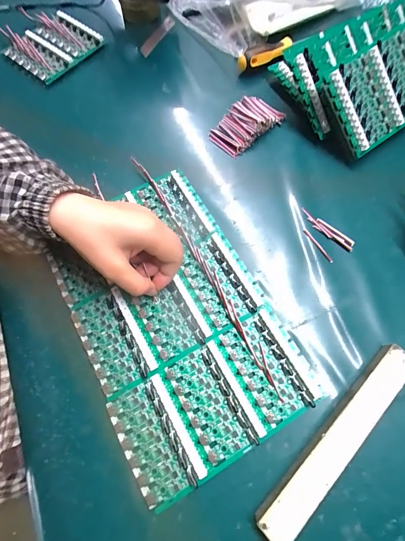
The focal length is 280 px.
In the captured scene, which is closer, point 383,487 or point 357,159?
point 383,487

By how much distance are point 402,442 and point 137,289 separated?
28.2 centimetres

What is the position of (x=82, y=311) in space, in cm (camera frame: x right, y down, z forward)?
(-13.0, 4.4, 30.4)

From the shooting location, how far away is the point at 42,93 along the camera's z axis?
0.438m

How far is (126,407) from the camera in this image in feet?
0.892

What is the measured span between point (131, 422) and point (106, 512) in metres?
0.072

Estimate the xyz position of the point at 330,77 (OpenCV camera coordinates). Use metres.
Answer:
(0.143, -0.215, 0.314)

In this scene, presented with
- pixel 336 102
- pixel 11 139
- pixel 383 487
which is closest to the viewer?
pixel 383 487

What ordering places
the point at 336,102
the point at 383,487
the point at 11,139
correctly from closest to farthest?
the point at 383,487
the point at 11,139
the point at 336,102

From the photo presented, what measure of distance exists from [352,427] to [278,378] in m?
0.072

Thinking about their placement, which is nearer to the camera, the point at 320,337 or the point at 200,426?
the point at 200,426

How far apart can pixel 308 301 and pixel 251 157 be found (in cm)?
20.0

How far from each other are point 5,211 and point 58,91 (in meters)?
0.296

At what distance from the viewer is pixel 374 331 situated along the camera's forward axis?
11.69 inches

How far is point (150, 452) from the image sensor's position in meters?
0.259

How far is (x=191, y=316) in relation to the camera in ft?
0.981

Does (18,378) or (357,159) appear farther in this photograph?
(357,159)

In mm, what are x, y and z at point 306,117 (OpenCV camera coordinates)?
(133, -196, 361)

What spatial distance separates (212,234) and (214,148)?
5.45 inches

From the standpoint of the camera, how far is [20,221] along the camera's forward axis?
253 millimetres

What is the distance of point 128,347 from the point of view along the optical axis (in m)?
0.289

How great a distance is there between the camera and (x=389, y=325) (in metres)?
0.300

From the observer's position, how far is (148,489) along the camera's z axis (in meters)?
0.250
